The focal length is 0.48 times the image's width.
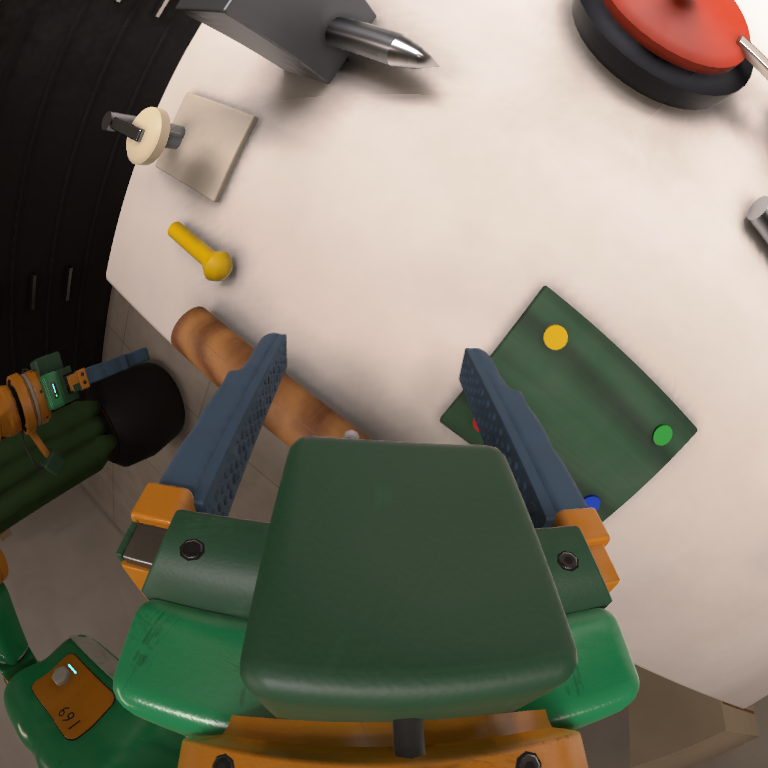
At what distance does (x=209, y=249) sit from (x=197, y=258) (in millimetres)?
13

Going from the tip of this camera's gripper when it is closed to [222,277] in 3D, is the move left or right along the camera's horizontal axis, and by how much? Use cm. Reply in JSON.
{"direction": "left", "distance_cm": 12.6}

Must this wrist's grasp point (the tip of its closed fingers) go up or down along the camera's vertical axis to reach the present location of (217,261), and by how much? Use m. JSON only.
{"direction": "up", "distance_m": 0.084}

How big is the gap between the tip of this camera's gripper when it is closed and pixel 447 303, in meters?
0.094

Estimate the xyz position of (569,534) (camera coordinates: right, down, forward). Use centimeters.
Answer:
(3.7, 3.0, 6.3)

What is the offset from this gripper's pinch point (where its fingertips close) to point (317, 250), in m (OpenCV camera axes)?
(-0.045, -0.085, 0.087)

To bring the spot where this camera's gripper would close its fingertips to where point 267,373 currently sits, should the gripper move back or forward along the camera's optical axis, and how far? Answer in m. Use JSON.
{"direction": "back", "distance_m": 0.036}

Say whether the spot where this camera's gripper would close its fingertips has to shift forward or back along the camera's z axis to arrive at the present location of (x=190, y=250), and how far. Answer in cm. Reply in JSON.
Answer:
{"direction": "forward", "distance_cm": 10.0}

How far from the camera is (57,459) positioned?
30.7cm

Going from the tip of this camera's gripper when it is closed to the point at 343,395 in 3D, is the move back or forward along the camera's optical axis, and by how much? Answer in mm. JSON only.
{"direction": "forward", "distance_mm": 120}

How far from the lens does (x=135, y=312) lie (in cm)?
140.5

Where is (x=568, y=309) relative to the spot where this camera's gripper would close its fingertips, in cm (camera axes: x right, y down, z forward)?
(11.9, -3.4, 3.9)

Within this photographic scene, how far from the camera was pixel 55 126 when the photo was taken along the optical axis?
25.91 inches

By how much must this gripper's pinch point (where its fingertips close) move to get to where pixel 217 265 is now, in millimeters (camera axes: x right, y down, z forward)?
(-127, -80, 92)

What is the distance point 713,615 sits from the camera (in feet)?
0.787

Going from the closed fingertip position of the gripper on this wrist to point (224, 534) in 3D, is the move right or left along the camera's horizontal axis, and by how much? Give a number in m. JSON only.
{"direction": "left", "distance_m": 0.024}

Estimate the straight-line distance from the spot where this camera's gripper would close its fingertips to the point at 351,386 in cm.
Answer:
11.8

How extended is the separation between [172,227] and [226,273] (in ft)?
0.264

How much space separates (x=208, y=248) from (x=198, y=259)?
12mm

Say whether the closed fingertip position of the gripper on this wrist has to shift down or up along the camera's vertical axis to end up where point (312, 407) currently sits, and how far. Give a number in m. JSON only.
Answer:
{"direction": "down", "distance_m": 0.030}
